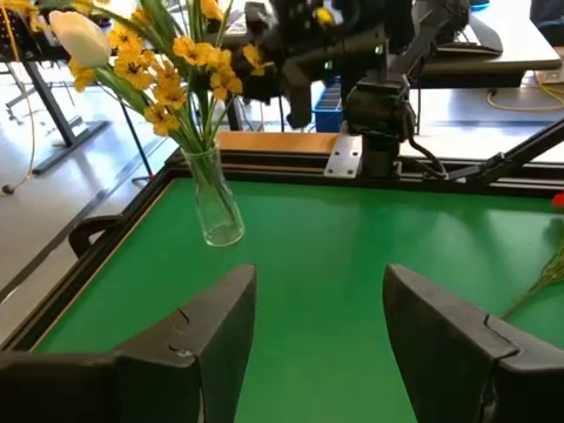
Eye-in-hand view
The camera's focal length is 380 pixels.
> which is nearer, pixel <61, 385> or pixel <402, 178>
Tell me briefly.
Pixel <61, 385>, by the look of it.
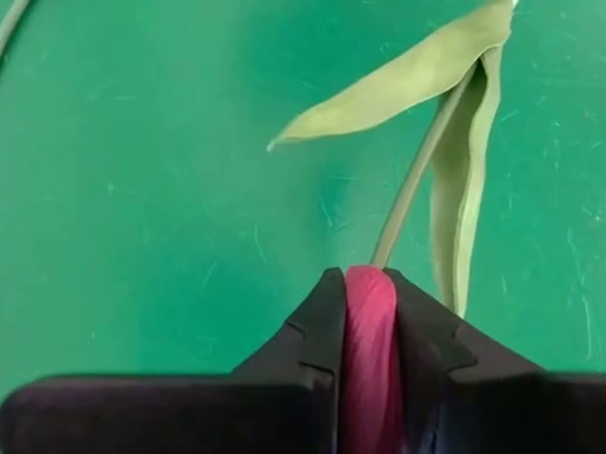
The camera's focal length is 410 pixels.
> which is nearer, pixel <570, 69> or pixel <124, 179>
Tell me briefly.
Pixel <124, 179>, by the look of it.
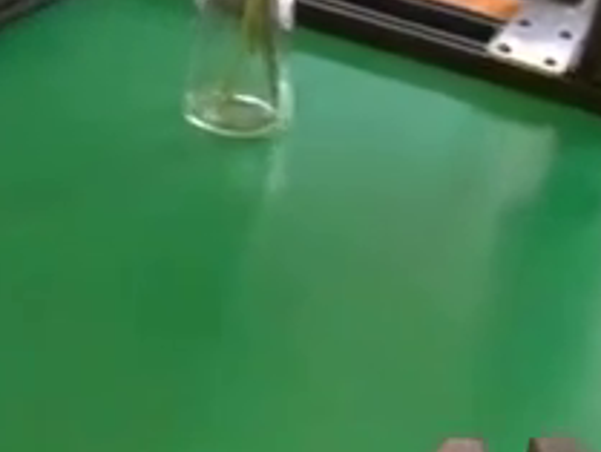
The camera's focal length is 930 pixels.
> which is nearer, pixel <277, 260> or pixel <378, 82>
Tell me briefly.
Pixel <277, 260>, by the look of it.
